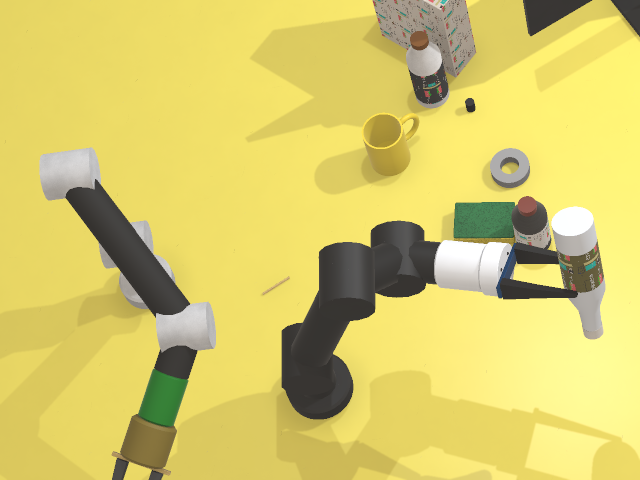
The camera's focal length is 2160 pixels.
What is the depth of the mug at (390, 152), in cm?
375.3
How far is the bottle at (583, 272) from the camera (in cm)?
310.8
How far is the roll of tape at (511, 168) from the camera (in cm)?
360.0
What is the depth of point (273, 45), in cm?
382.3
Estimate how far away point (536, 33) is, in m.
3.74
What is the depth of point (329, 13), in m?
3.83
